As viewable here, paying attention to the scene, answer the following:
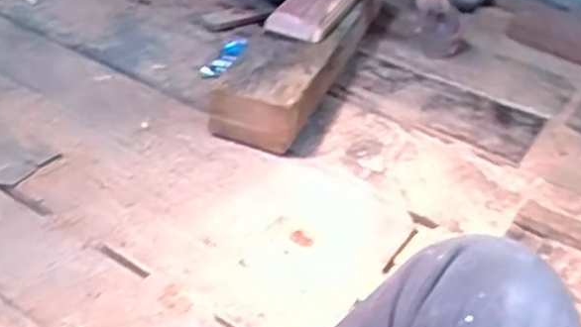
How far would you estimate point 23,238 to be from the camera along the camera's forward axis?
92.1 cm

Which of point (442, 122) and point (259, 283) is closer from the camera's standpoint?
point (259, 283)

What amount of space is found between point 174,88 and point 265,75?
0.676 ft

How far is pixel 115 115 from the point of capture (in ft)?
3.81

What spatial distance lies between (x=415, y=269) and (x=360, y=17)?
1.01 metres

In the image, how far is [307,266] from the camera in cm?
94.0

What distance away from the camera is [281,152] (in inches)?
43.88

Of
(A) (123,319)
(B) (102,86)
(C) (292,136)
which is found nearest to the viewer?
(A) (123,319)

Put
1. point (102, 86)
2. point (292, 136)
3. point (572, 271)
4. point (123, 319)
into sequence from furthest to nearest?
point (102, 86) > point (292, 136) > point (572, 271) > point (123, 319)

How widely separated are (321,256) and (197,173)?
0.803 feet

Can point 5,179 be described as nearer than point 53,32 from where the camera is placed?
Yes

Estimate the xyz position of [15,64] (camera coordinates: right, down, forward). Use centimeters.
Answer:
(-51.8, -18.6, 127.5)

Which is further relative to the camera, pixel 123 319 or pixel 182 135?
pixel 182 135

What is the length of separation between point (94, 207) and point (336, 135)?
0.44 m

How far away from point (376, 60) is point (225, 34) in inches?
13.08

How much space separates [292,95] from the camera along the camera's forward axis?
3.602ft

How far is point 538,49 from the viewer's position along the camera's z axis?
59.77 inches

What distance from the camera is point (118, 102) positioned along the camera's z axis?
3.910 ft

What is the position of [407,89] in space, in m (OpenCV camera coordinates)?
(0.225, -0.142, 1.332)

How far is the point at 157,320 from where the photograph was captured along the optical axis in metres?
0.84

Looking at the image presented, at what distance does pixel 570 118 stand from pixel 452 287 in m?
0.94

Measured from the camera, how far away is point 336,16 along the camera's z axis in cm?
132.4

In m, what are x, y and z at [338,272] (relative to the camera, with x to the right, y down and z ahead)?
(0.064, 0.146, 0.933)
